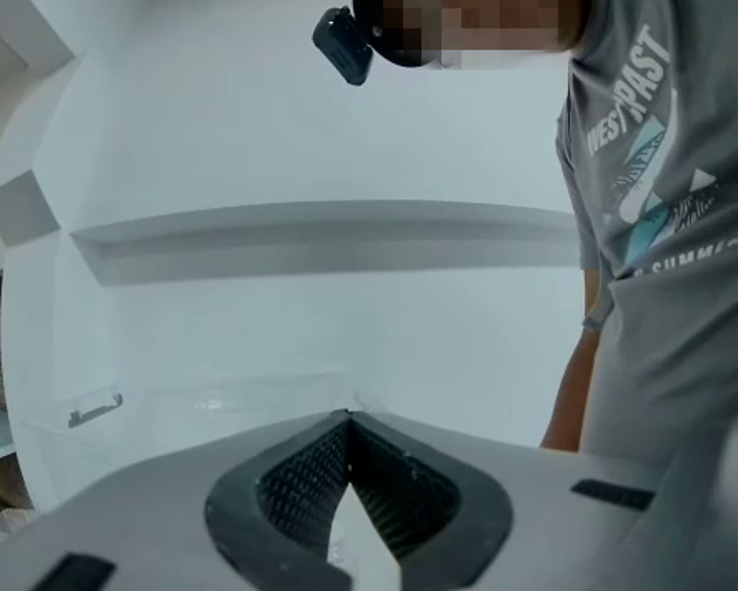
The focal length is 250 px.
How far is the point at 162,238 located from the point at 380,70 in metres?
0.84

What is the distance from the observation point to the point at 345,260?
70.3cm

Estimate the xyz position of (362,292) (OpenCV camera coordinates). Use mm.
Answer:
(-19, -9, 707)

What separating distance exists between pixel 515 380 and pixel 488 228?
20.03 inches

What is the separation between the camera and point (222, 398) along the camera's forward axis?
0.62 m

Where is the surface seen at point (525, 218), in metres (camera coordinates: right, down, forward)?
(0.494, -0.235, 0.708)

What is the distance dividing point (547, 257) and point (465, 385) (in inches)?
21.28

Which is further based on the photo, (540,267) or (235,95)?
(540,267)

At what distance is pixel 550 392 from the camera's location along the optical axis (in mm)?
794

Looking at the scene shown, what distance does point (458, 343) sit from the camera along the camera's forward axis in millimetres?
743

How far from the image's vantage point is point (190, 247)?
634 millimetres

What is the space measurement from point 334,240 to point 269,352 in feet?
1.20

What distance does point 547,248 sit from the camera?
2.653 ft

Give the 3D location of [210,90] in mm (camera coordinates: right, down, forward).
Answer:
(-450, -595, 517)

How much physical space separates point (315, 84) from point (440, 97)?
36.5cm

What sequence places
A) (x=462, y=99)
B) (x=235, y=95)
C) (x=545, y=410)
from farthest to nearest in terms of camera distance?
(x=545, y=410)
(x=462, y=99)
(x=235, y=95)

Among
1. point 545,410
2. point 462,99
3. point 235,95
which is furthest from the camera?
point 545,410

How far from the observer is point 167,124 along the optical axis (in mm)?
498

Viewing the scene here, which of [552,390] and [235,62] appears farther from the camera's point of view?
[552,390]

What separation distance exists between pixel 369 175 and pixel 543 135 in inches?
26.12

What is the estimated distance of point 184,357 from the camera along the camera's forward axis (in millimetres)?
614

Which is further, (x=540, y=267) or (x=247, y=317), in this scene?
(x=540, y=267)

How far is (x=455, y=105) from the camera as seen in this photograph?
24.48 inches
